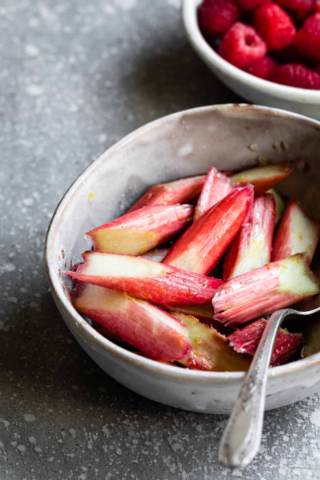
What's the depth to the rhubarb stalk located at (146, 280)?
28.3 centimeters
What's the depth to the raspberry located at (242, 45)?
38.6 centimeters
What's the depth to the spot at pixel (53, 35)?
47.9 centimeters
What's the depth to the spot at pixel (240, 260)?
30.3 centimeters
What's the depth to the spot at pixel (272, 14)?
39.0 centimeters
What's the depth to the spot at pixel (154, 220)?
31.2 centimeters
